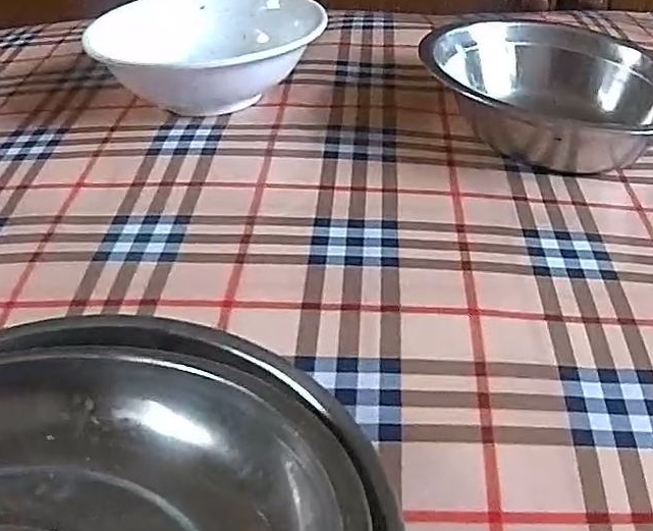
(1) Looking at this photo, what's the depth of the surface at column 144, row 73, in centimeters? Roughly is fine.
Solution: Roughly 42 centimeters
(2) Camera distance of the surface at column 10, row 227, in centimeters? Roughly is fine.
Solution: Roughly 38 centimeters
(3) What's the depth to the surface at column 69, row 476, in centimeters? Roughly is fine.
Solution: Roughly 20 centimeters
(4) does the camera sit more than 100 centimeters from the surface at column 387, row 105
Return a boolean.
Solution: False
